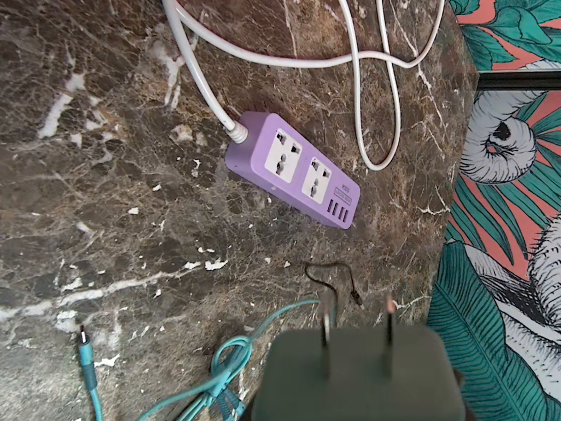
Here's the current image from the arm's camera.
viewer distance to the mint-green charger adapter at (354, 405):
0.067 m
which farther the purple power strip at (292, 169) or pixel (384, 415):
the purple power strip at (292, 169)
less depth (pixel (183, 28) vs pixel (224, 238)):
pixel (183, 28)
